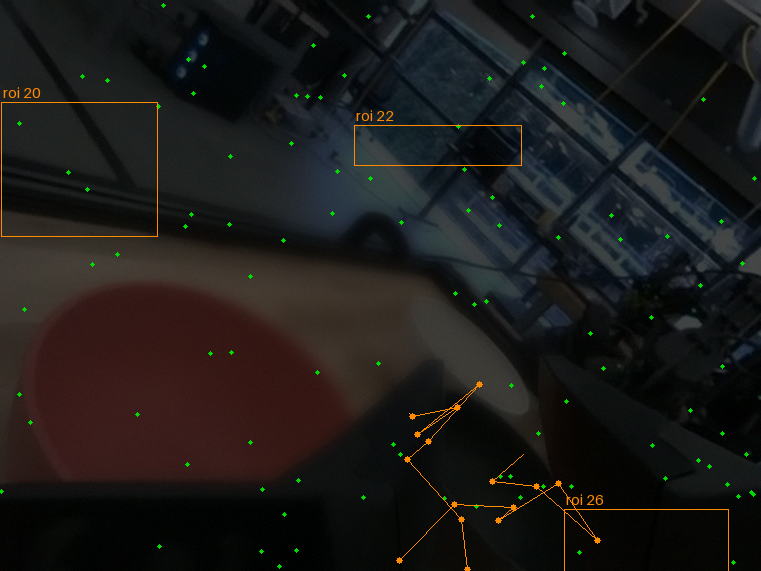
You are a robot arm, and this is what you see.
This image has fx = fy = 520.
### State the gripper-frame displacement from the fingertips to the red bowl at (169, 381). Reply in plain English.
That's 15.3 centimeters left, 8.0 centimeters down and 13.6 centimeters forward.

